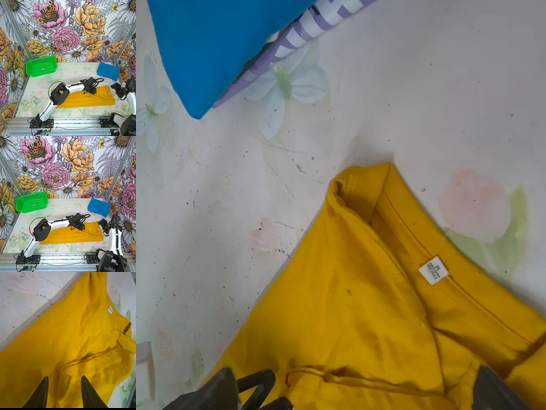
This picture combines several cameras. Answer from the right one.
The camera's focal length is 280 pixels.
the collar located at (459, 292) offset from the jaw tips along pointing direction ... 3.4 in.
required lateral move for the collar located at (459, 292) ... Right.
